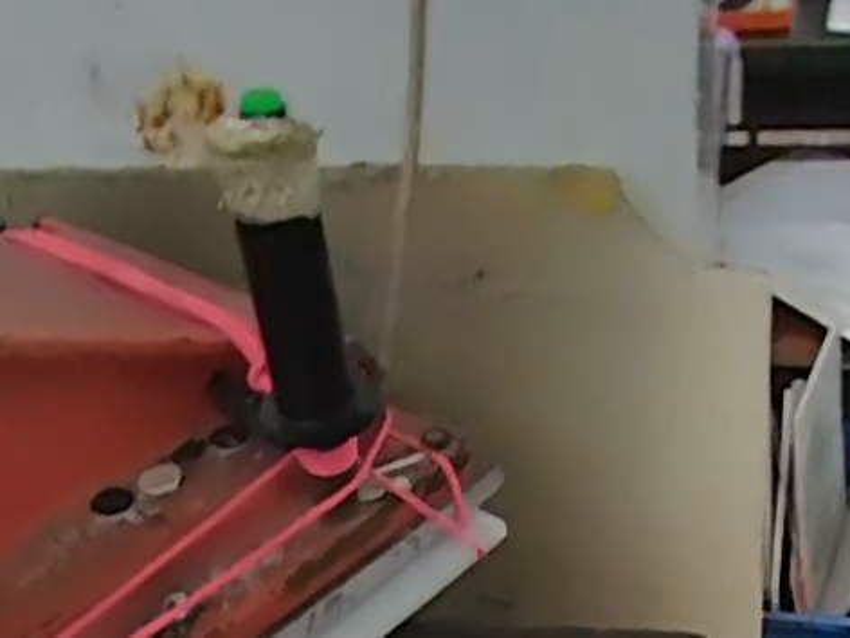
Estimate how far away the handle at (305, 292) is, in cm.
42.1
